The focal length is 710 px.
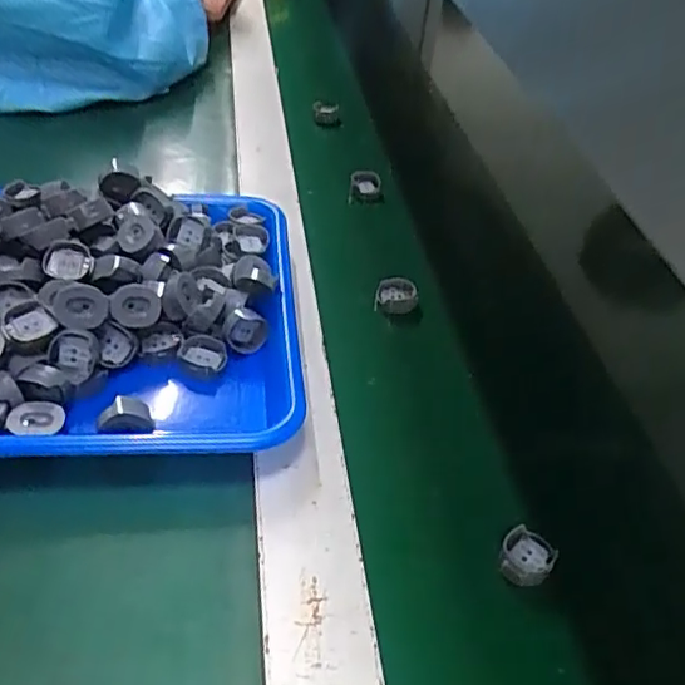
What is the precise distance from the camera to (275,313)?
1.458ft

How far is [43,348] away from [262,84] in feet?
1.672

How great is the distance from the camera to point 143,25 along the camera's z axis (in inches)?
28.18

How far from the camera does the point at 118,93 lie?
0.716 m

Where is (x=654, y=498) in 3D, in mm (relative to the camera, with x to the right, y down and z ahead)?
(330, 165, 750)

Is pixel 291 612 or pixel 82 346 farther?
pixel 82 346

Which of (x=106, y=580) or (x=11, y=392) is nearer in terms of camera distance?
(x=106, y=580)

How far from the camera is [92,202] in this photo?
45.4 cm

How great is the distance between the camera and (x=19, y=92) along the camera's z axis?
68.3 cm

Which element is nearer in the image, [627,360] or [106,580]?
[106,580]

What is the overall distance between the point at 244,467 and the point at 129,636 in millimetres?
100

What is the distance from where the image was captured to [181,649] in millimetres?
306

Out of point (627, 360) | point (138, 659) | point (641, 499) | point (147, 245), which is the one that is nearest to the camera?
point (138, 659)

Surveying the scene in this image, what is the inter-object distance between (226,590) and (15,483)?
128mm

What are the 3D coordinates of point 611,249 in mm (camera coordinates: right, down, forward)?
(456, -158, 1198)

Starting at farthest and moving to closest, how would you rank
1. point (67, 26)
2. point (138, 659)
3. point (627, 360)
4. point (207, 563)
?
point (627, 360)
point (67, 26)
point (207, 563)
point (138, 659)

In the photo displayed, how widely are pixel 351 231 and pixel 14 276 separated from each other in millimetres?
577

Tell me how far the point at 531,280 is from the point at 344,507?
91.6 centimetres

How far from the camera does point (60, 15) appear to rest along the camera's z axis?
662 millimetres

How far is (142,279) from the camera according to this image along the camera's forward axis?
42.8cm

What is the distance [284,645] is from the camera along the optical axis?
1.009ft

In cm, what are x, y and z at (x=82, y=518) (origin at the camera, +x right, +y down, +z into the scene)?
(-13.0, 8.8, 35.3)
